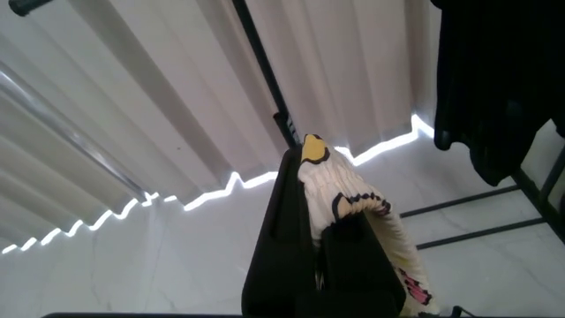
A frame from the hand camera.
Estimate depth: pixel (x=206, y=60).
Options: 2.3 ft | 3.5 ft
3.5 ft
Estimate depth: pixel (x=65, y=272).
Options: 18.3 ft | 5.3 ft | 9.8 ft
5.3 ft
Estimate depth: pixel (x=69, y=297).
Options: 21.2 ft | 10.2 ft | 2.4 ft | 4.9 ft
4.9 ft
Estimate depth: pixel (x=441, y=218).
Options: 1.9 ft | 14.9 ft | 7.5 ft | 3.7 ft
3.7 ft
